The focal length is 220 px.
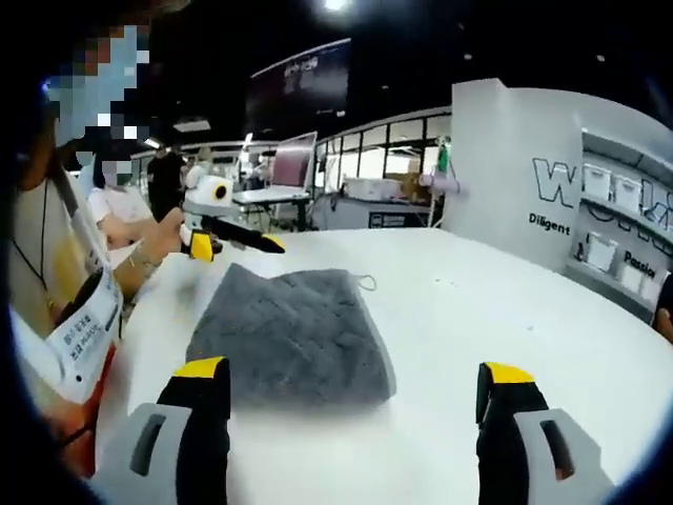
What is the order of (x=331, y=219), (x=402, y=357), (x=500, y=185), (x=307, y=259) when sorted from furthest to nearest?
(x=331, y=219) → (x=500, y=185) → (x=307, y=259) → (x=402, y=357)

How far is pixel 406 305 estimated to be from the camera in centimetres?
35.7

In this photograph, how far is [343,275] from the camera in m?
0.277

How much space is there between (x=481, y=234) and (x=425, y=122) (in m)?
2.422

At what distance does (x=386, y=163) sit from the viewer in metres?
4.371

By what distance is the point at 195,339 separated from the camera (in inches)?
5.88

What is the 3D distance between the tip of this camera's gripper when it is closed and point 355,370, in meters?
0.046

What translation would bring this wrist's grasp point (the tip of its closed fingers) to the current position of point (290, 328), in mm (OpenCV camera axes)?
(-62, 2, 55)

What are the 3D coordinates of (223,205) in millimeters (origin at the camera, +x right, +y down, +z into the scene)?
(-207, -93, 316)

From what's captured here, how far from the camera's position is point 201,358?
5.49 inches

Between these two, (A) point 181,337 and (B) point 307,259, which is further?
(B) point 307,259

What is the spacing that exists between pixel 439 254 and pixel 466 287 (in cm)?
24.1

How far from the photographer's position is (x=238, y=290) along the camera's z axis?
21.8 centimetres

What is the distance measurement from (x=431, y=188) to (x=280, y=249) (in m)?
2.227

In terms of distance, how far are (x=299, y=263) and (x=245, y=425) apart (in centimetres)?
38.6

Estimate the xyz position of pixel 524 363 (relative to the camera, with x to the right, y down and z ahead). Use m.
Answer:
(0.240, 0.139, 0.211)

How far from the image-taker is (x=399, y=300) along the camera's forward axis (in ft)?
1.223

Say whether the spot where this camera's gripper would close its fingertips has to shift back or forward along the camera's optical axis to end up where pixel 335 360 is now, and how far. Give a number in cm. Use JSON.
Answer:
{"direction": "forward", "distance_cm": 3.9}

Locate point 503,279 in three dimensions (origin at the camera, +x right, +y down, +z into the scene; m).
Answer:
(0.418, 0.046, 0.500)

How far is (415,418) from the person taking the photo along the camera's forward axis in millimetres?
161

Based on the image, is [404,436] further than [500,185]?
No

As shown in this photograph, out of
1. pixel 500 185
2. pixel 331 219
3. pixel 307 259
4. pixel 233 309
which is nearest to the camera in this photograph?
pixel 233 309

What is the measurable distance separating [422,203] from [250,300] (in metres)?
2.800

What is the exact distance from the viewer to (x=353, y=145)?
205.18 inches

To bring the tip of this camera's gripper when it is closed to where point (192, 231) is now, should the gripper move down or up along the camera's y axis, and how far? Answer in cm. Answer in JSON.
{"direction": "up", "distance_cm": 9.6}

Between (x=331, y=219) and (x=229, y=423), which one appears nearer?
(x=229, y=423)

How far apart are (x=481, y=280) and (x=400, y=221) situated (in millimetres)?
2157
